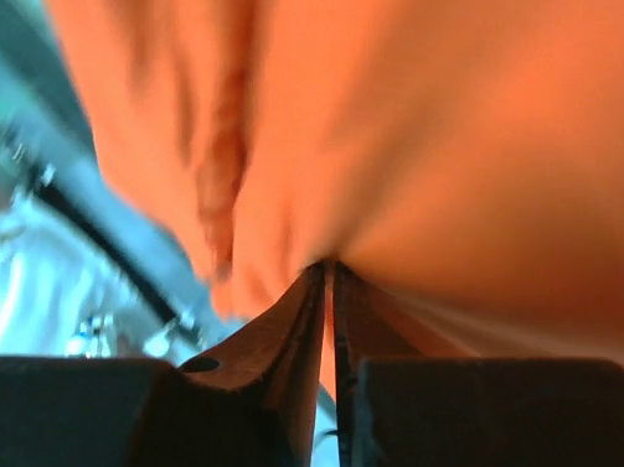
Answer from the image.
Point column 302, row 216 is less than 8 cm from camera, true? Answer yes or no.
No
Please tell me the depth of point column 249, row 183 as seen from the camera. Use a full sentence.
The estimated depth of point column 249, row 183 from the camera is 17 cm.
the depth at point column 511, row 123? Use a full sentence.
From the viewpoint of this photo, point column 511, row 123 is 9 cm away.
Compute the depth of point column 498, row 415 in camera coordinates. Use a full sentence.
Along the camera's viewing axis, point column 498, row 415 is 3 cm out.
